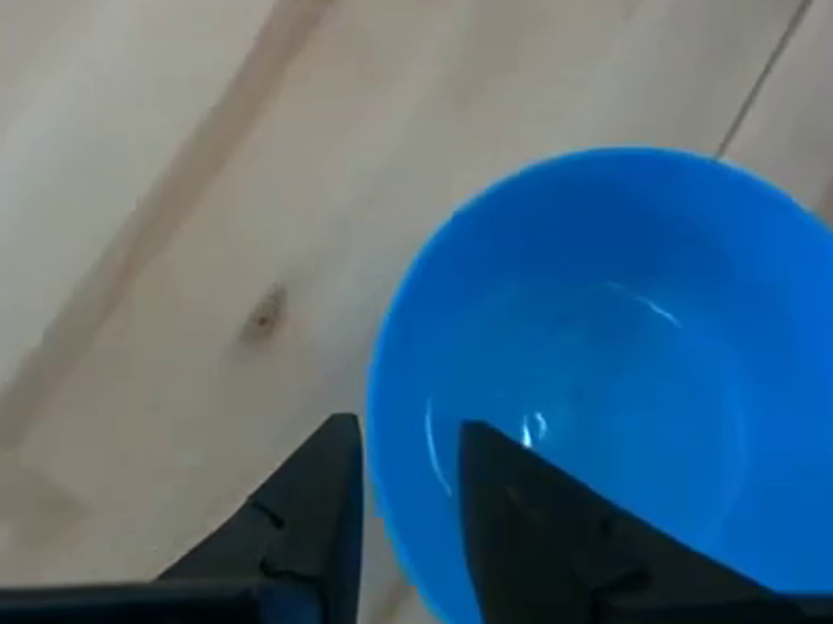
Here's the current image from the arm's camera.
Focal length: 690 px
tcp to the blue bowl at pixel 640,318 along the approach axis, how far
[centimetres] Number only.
8.4
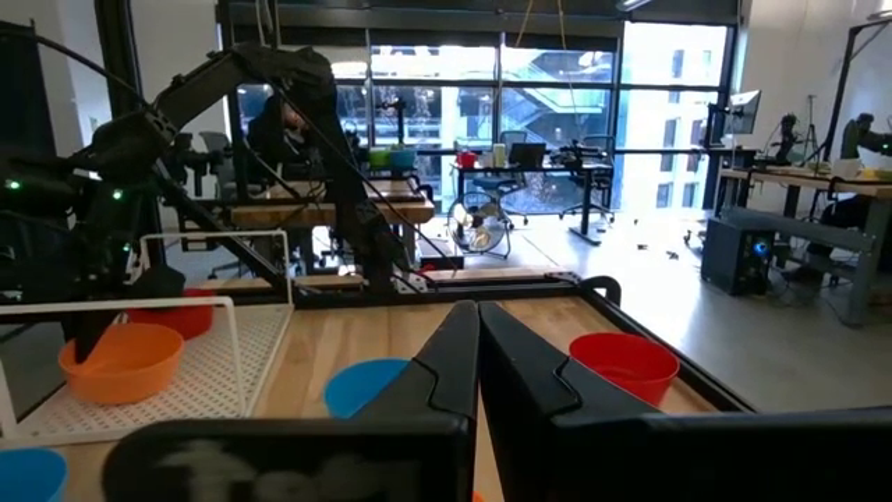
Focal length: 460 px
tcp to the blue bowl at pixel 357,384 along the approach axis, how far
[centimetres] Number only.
30.4
